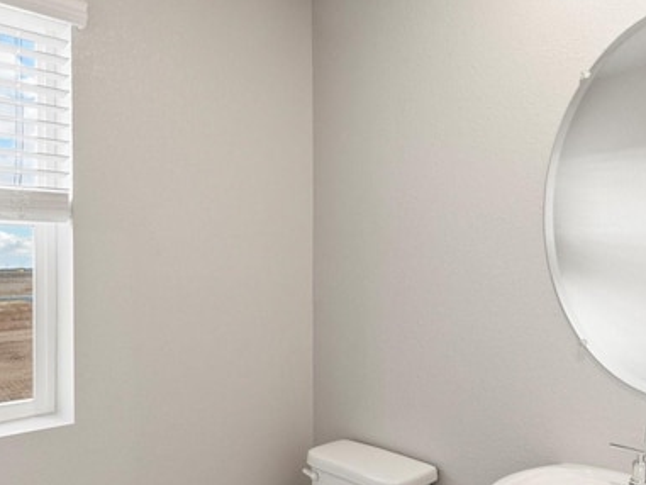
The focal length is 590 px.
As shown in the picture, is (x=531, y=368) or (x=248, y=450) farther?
(x=248, y=450)

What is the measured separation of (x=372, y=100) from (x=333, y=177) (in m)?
0.31

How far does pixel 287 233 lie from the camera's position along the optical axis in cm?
221

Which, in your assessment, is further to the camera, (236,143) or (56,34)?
(236,143)

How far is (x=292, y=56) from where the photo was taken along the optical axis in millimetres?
2259

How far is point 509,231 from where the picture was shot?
5.57 ft

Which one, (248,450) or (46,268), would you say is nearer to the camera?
(46,268)

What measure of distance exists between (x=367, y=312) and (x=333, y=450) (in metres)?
0.49

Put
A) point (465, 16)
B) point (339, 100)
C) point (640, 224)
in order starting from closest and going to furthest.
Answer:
1. point (640, 224)
2. point (465, 16)
3. point (339, 100)

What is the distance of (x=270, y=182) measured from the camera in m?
2.17

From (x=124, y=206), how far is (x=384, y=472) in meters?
1.14

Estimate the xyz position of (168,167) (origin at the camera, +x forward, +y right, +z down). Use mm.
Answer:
(1883, -501, -242)

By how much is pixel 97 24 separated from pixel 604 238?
1542 mm

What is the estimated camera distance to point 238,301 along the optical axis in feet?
6.73

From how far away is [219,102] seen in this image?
202 centimetres

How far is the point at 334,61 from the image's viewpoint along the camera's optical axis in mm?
2224

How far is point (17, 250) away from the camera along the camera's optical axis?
1.68m

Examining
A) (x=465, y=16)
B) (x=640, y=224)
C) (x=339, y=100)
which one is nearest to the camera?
(x=640, y=224)

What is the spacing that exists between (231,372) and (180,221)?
555 millimetres

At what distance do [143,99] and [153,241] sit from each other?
0.45m

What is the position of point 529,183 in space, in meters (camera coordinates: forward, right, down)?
(1.66, 0.57, -0.16)

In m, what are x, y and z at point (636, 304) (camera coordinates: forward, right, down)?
(1.48, 0.77, 0.15)

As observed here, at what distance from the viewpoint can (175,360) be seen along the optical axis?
1.87 m
